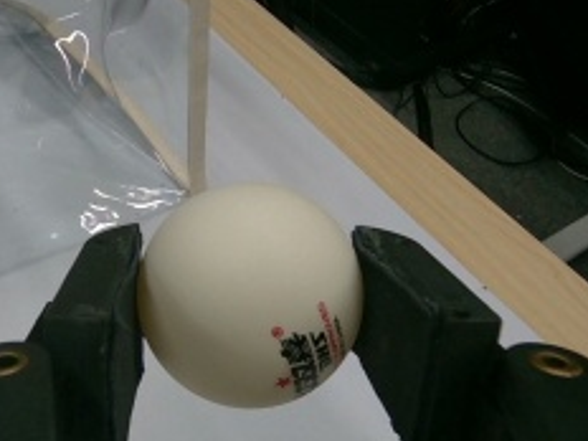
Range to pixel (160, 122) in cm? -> The depth is 37.1 cm.
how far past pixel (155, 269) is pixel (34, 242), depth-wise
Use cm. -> It's 19.6 cm farther away.
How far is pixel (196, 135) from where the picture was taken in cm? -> Roughly 30.8 cm.
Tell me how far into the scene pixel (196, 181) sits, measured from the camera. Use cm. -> It's about 32.9 cm away.
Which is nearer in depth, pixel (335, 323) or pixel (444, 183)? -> Pixel (335, 323) is nearer.
